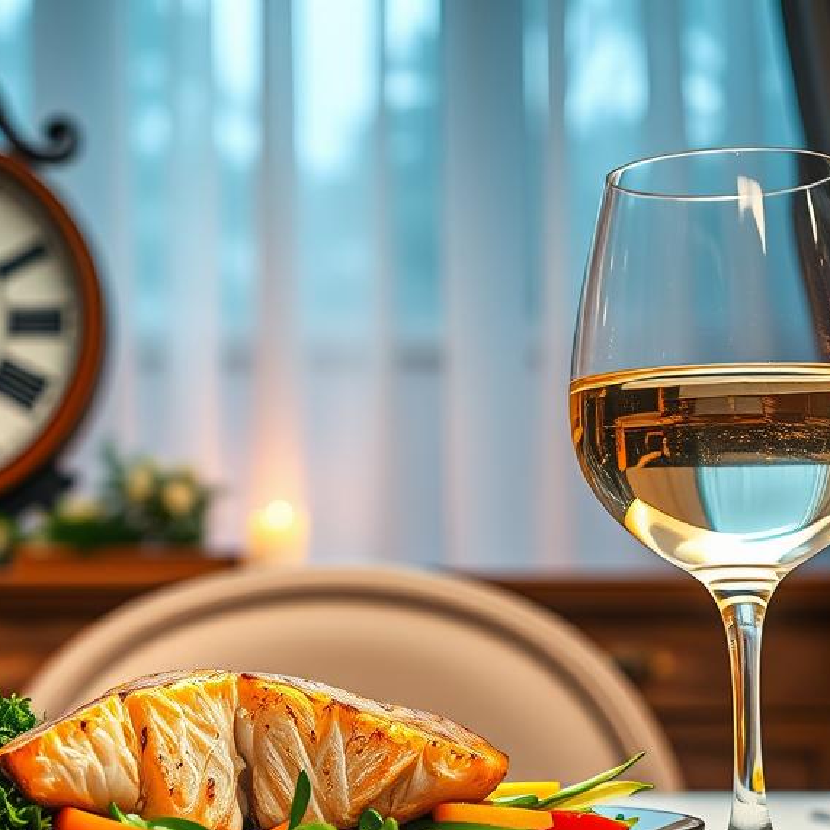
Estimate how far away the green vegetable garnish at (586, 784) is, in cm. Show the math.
Opposite edges: (537, 806), (647, 756)
Actual size ~ 3.9 cm
Size in the image = sqrt((647 - 537)**2 + (806 - 756)**2) = 121 px
Focal length ~ 1690 px
Distance from the camera = focal length * actual size / size in the image = 1690 * 3.9 / 121 = 54.5 cm
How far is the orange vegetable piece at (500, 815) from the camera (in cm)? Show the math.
Opposite edges: (433, 811), (554, 821)
Actual size ~ 3.4 cm
Size in the image = sqrt((554 - 433)**2 + (821 - 811)**2) = 121 px
Distance from the camera = focal length * actual size / size in the image = 1690 * 3.4 / 121 = 47.5 cm
